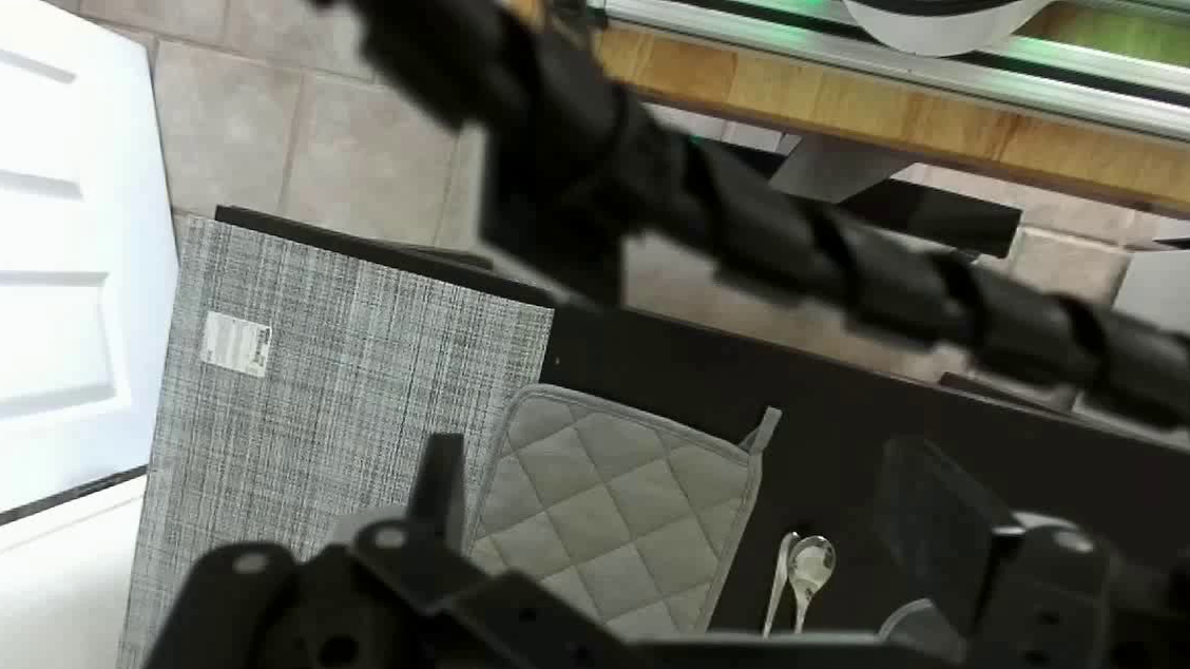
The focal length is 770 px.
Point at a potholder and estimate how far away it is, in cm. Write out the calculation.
Pixel: (625, 507)
Opposite edges: (493, 447), (740, 537)
Apparent size = sqrt((740 - 493)**2 + (537 - 447)**2) = 263 px
Real size ~ 20.7 cm
Distance = focal length * real size / apparent size = 770 * 20.7 / 263 = 60.6 cm
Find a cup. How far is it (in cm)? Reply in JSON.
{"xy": [923, 628], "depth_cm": 58.3}
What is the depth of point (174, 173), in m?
1.694
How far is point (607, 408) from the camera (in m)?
0.611
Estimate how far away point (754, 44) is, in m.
0.578
